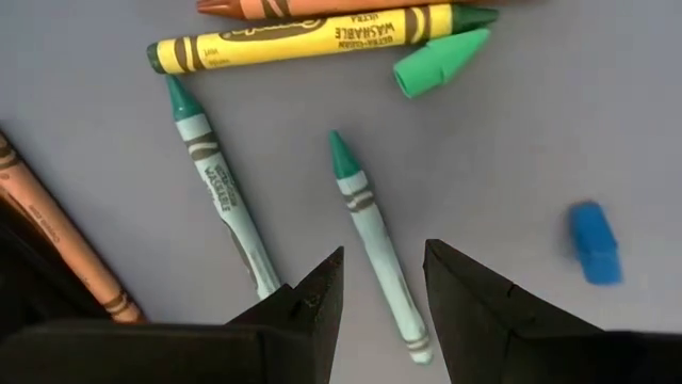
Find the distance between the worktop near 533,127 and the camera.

10.7 centimetres

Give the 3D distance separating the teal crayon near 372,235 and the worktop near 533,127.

6.2 centimetres

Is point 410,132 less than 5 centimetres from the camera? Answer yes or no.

no

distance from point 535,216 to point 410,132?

5.3 centimetres

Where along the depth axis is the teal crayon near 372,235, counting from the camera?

12.2 centimetres

